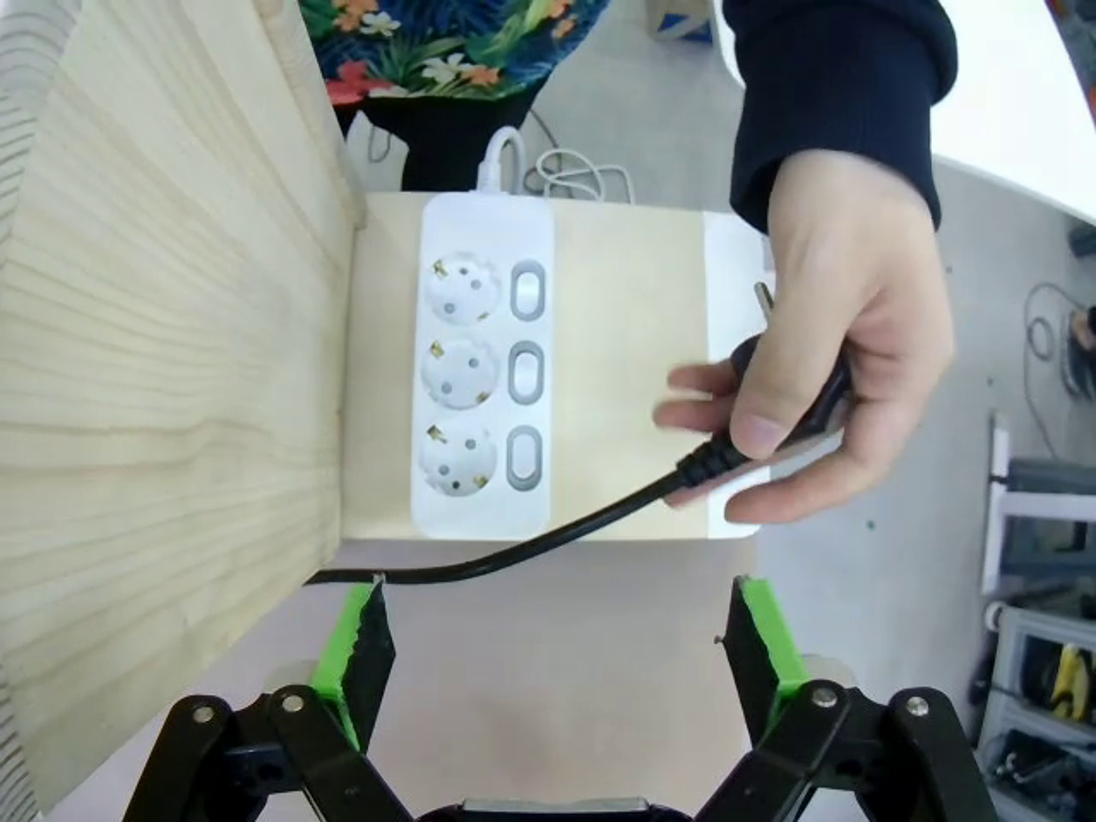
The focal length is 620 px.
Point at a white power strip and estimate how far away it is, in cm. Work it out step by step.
Position in the image: (482, 410)
Opposite edges: (480, 539), (485, 195)
Apparent size = √((485 − 480)² + (539 − 195)²) = 344 px
Real size ≈ 17.6 cm
Depth = focal length × real size / apparent size = 620 × 17.6 / 344 = 31.7 cm
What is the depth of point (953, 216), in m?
1.53
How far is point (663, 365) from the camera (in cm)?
35.7
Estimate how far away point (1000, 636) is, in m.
1.37
